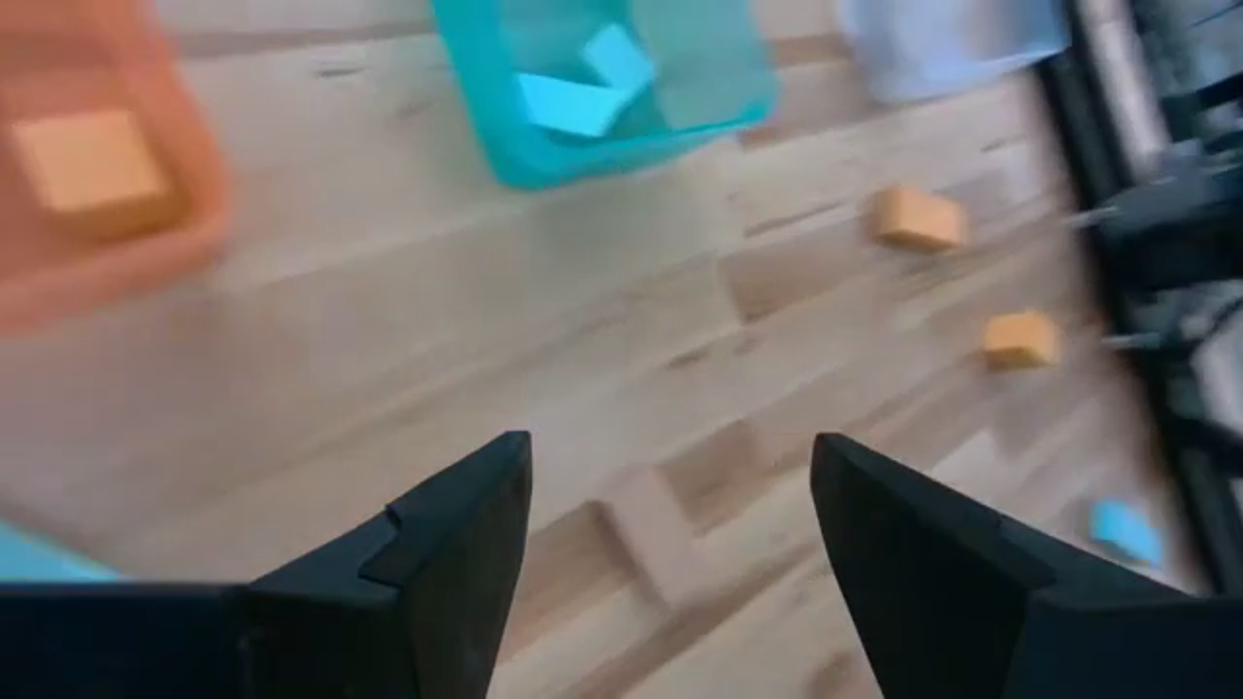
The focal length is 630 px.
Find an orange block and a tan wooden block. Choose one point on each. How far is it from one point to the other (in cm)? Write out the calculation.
Orange block: at (921, 220), depth ≈ 39.6 cm
Tan wooden block: at (641, 501), depth ≈ 29.9 cm
Gap across the image ≈ 23.7 cm
Depth gap = 39.6 − 29.9 = 9.7 cm
Straight-line distance = √(gap across the image² + depth gap²) = √(23.7² + 9.7²) = 25.6 cm
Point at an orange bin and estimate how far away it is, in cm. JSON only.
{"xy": [84, 47], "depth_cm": 22.0}
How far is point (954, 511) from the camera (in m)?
0.07
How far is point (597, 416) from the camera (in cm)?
29.4
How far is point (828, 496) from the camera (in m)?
0.10
